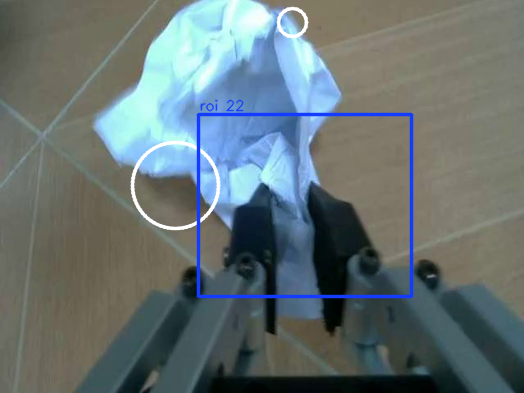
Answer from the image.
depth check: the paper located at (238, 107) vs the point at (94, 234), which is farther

the point at (94, 234)

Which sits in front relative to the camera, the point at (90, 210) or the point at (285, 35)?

the point at (285, 35)

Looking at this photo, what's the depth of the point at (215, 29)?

0.140m

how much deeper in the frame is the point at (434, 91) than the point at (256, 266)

0.112m

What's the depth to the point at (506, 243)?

0.158m

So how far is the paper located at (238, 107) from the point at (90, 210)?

0.120m

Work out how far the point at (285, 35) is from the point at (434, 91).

0.142m

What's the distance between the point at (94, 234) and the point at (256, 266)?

0.137m

